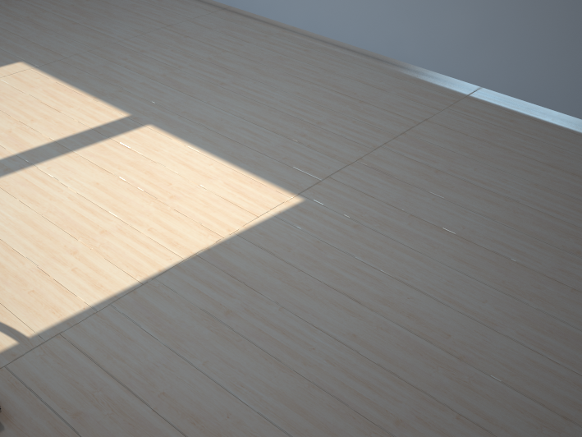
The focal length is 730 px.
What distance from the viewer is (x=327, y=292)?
3.16 meters

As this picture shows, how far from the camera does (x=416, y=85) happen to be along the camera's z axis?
5.11 m

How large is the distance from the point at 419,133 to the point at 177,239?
1798mm

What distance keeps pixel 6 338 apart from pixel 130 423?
26.9 inches

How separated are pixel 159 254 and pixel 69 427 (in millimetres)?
1037

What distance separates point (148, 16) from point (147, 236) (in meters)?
3.17

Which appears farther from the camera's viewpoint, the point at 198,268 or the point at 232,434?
the point at 198,268

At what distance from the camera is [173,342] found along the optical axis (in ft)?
9.30

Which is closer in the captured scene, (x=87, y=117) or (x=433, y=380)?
(x=433, y=380)

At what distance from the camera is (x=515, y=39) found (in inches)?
187

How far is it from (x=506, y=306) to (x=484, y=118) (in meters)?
1.87

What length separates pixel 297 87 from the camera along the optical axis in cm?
497

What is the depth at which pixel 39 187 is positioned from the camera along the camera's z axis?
372 cm

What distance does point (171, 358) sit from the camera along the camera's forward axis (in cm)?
276

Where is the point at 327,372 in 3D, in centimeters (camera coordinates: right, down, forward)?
(14, 58, 276)

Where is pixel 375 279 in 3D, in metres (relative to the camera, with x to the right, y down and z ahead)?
(0.37, 0.27, 3.26)

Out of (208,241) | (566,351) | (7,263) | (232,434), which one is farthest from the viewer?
(208,241)

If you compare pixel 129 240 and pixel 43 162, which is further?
pixel 43 162

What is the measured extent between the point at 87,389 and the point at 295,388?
2.50 feet

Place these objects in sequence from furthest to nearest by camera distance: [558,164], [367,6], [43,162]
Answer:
[367,6], [558,164], [43,162]

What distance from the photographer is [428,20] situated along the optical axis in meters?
5.08

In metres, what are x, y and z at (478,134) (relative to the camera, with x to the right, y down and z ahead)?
(1.13, -0.51, 4.52)

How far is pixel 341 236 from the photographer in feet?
11.5
